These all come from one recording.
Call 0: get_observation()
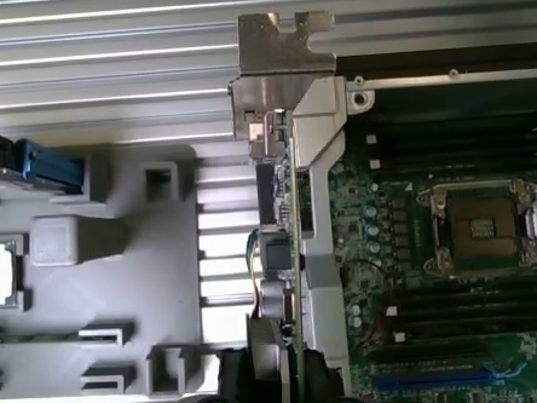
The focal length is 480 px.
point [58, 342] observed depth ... 0.371 metres
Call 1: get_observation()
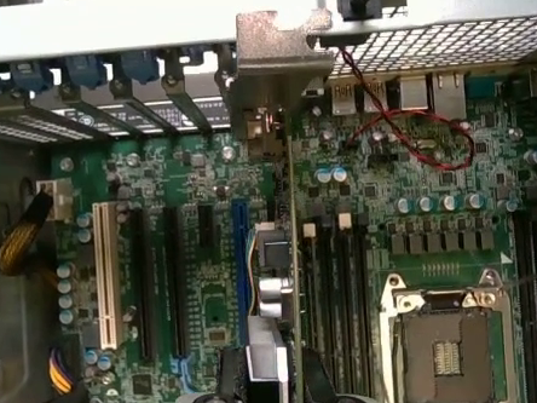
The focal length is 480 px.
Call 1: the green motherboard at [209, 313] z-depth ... 0.288 metres
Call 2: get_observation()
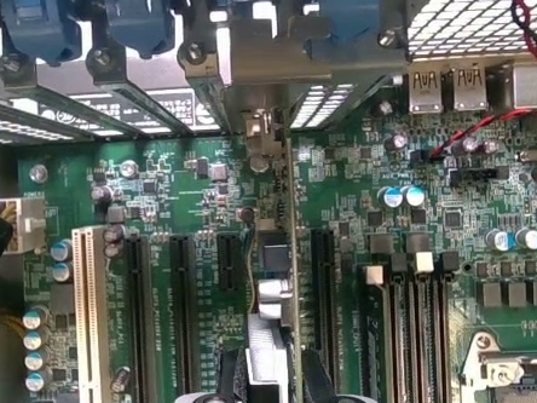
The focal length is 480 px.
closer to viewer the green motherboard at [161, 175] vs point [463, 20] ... point [463, 20]
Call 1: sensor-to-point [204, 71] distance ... 0.179 metres
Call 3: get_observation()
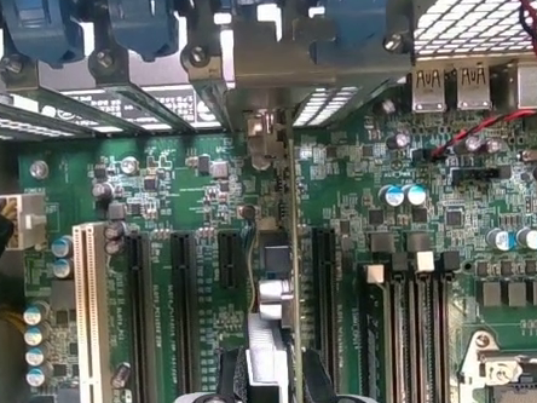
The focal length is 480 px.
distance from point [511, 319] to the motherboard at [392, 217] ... 0.068 metres
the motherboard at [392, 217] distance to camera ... 0.213 metres
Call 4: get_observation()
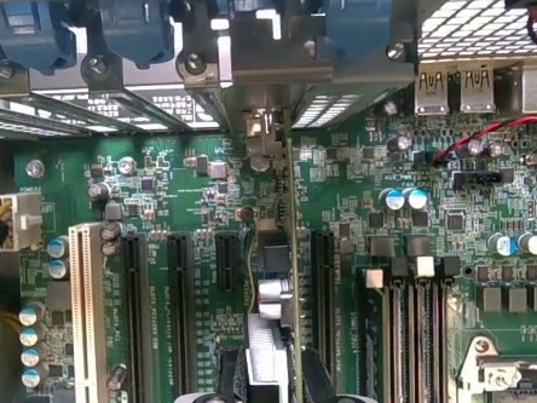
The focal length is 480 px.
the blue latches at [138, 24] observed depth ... 0.082 metres
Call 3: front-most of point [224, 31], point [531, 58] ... point [224, 31]
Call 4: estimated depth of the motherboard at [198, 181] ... 0.208 metres
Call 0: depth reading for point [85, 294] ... 0.396 metres
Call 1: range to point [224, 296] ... 0.288 metres
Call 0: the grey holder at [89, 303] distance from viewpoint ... 0.395 metres
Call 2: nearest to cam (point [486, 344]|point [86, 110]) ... point [86, 110]
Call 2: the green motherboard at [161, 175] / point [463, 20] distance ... 0.133 metres
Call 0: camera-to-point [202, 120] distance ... 0.415 metres
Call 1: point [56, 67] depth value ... 0.172 metres
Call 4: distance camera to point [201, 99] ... 0.116 metres
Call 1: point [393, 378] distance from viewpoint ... 0.288 metres
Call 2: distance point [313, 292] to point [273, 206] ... 0.041 metres
